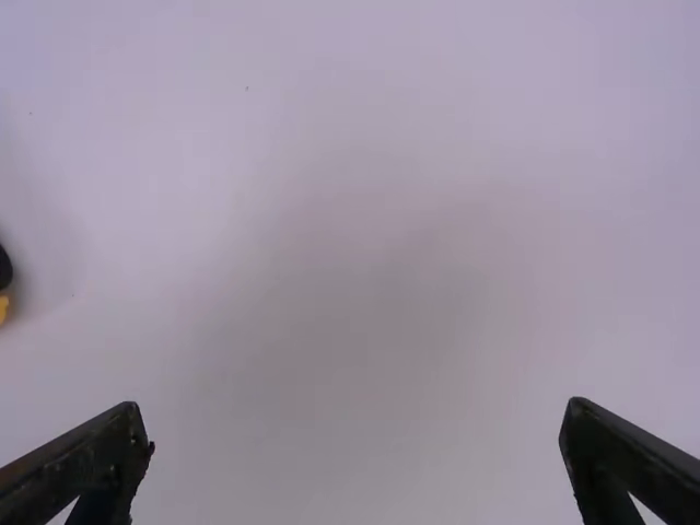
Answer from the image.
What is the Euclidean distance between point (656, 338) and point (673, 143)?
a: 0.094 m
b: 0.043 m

a

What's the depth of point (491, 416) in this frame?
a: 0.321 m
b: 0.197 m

b

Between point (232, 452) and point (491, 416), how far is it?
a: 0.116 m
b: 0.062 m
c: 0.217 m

a

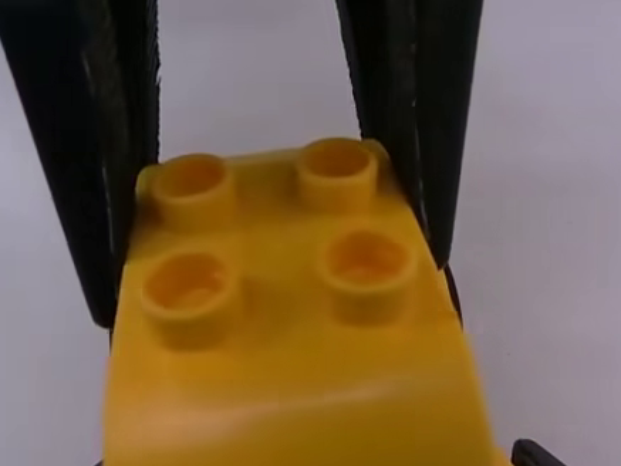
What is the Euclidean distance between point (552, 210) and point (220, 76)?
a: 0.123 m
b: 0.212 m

a

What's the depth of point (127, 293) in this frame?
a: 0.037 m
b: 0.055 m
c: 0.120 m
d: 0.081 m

b

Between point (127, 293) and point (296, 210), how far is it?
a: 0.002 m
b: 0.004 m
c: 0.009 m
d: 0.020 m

d

